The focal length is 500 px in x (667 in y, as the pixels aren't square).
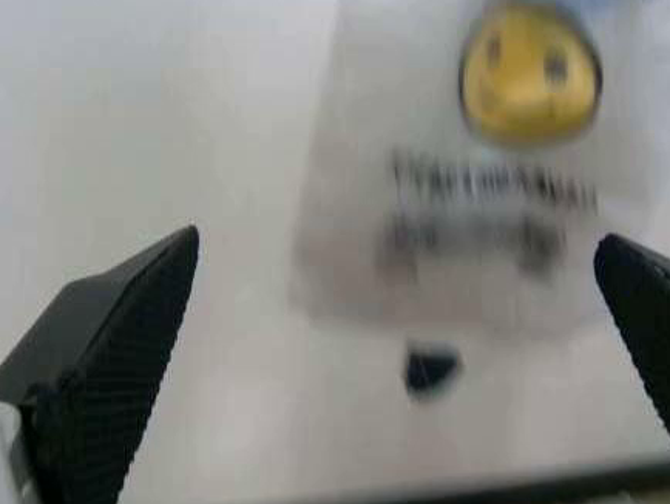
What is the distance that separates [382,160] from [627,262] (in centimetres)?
27.6

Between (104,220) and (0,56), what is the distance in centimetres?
9.6

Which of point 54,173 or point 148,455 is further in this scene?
point 148,455

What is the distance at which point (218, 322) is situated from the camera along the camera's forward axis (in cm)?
40.7

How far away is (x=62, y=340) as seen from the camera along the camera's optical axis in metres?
0.087

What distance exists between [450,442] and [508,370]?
0.085 metres

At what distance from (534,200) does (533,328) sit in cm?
11.4

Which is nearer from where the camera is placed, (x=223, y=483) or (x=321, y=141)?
(x=321, y=141)

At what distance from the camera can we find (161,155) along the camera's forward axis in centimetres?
35.0

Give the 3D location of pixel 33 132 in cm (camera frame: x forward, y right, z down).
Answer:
(32.6, -19.2, -5.7)

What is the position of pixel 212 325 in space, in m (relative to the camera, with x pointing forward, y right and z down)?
(0.406, -0.097, 0.044)

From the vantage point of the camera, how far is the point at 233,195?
0.373 m

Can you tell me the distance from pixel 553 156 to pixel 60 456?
0.407 m

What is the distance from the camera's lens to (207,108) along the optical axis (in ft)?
1.138

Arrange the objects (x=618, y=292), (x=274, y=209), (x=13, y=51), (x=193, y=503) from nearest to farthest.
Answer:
(x=618, y=292) < (x=13, y=51) < (x=274, y=209) < (x=193, y=503)

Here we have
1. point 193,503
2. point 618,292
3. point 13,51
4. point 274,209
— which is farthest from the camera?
point 193,503

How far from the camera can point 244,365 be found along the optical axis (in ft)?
1.402

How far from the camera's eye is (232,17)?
0.330 metres

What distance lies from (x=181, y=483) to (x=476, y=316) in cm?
29.1

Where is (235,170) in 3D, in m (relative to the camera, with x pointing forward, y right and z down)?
(0.367, -0.071, -0.044)

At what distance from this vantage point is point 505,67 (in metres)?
0.379

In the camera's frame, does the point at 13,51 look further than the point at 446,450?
No

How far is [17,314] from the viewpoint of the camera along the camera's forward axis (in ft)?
1.197
